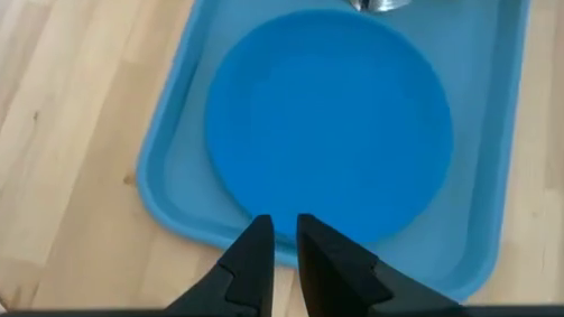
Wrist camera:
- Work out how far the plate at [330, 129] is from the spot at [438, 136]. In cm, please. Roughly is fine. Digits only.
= 11
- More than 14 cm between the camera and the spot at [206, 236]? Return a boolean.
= true
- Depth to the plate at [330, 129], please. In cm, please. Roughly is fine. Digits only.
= 39
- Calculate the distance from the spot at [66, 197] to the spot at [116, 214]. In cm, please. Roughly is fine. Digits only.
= 5
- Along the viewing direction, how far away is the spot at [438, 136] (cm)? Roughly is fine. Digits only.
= 39
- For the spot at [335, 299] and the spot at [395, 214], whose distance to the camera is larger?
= spot at [395, 214]
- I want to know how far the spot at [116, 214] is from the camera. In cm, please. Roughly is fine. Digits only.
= 35
